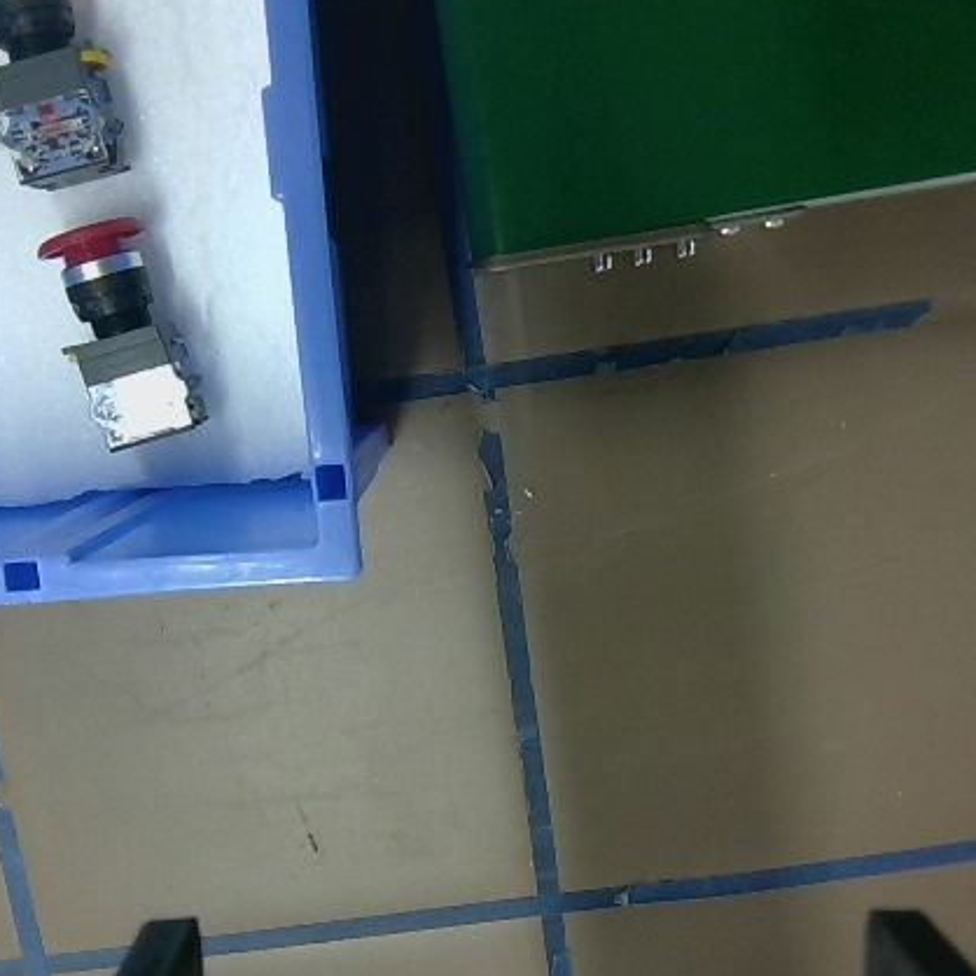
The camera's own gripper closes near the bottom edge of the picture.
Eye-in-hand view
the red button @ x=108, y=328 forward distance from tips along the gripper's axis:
24.6 cm
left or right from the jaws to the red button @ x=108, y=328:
left
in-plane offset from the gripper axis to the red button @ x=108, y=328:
13.5 cm to the left, 11.2 cm up
